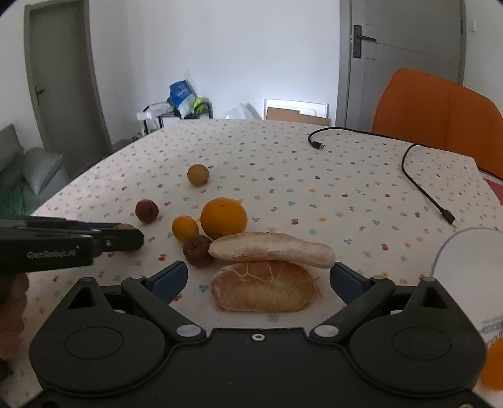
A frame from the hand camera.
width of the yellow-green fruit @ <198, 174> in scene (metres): 0.026
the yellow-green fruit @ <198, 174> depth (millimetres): 266
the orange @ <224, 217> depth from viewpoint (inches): 7.2
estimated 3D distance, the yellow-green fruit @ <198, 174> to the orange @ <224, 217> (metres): 0.104
